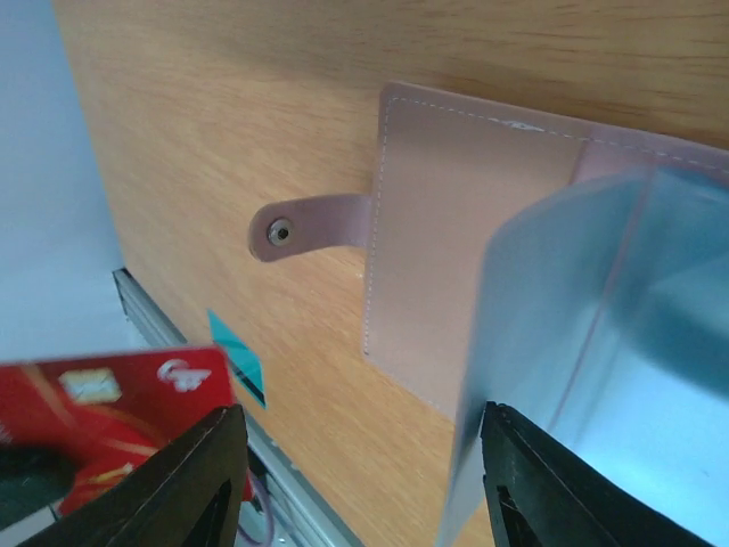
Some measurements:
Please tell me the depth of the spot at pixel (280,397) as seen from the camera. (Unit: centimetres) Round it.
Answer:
31 centimetres
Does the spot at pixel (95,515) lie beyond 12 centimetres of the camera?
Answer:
no
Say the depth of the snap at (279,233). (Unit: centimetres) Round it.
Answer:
15 centimetres
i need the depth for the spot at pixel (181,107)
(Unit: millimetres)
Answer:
275 millimetres
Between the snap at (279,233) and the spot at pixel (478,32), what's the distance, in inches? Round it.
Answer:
3 inches
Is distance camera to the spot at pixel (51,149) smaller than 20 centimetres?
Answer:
no
